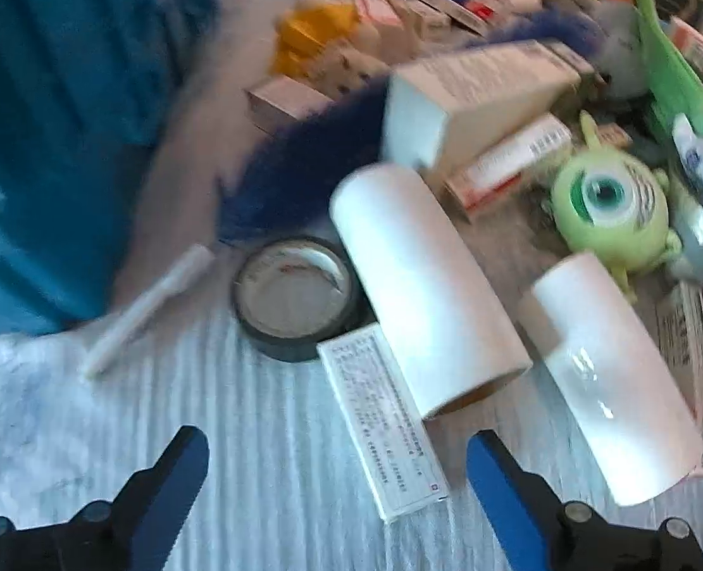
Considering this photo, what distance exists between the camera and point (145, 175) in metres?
0.226

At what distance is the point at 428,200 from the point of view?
0.161m

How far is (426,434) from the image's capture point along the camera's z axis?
0.430ft

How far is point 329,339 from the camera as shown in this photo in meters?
0.154

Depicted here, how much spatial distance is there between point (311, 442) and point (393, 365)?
1.75 inches

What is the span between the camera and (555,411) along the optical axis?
0.147 meters

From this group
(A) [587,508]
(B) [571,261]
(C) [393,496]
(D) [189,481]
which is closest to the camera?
(A) [587,508]

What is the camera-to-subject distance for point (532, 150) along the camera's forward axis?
0.573ft

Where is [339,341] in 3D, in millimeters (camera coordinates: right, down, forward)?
(-5, 22, 150)

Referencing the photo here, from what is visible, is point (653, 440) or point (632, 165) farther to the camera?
point (632, 165)

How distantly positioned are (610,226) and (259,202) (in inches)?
6.76

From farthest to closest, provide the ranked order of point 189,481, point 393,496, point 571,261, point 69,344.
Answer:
point 69,344 → point 571,261 → point 393,496 → point 189,481

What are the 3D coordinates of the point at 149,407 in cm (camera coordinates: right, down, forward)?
(-9.1, 5.3, 15.2)

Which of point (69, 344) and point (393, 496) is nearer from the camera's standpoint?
point (393, 496)

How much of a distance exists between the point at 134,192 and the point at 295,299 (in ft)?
0.402

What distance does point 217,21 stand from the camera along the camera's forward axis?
1.355ft

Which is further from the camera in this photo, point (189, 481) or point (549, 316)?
point (549, 316)

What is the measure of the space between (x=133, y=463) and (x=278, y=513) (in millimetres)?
68

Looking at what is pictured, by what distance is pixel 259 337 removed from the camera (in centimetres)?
15.6

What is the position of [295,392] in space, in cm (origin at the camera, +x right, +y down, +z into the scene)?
(-2.3, 4.4, 15.5)

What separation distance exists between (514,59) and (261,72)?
0.735 ft

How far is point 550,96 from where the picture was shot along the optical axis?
16.8 centimetres

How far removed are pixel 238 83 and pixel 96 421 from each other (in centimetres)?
28.0
